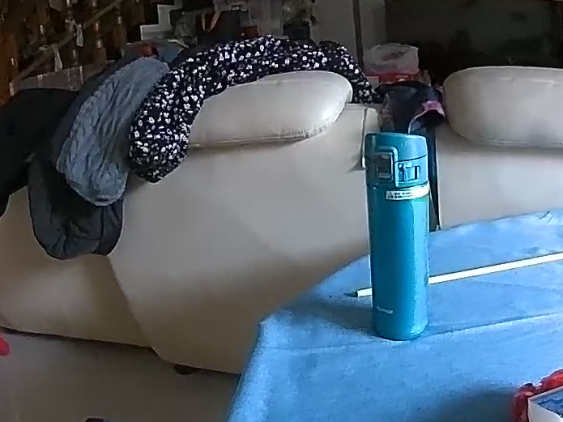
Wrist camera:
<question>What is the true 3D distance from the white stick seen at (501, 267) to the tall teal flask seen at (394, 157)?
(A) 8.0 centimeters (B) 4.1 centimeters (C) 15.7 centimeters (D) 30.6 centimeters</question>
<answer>D</answer>
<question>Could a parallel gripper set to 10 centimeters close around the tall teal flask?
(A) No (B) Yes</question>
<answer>B</answer>
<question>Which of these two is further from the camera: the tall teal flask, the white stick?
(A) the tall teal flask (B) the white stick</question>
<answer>B</answer>
